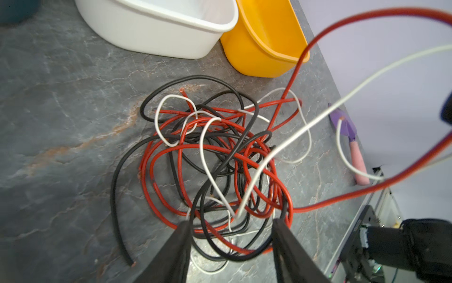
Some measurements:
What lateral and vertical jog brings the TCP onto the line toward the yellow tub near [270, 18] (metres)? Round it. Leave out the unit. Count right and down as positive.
0.09, -0.15
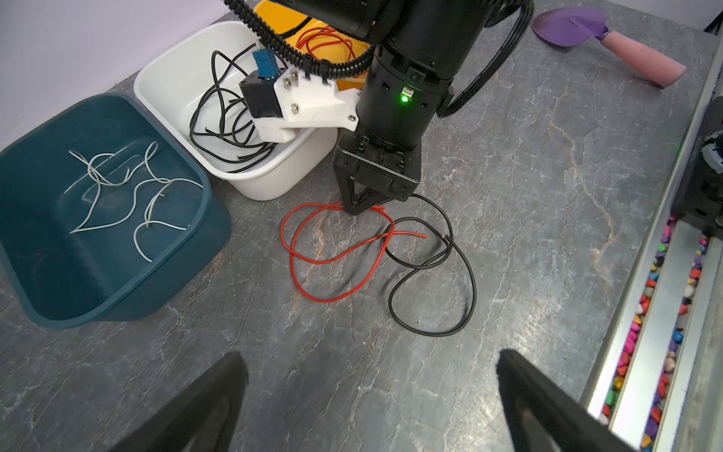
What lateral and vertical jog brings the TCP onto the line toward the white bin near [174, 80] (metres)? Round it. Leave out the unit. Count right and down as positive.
-0.25, -0.09
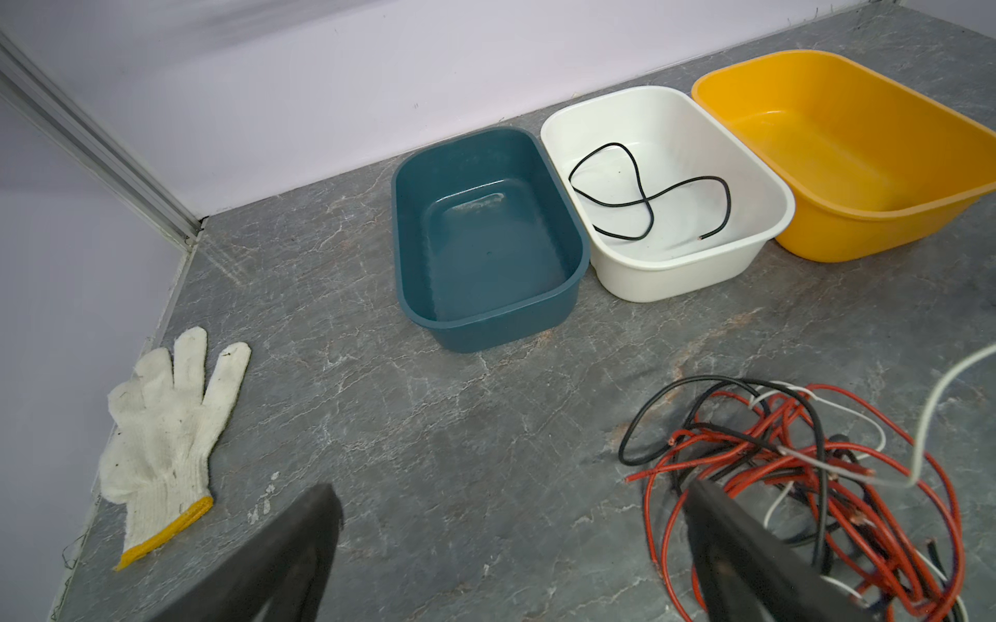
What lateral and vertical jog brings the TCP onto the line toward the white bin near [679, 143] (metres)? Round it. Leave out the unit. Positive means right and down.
0.20, -0.06
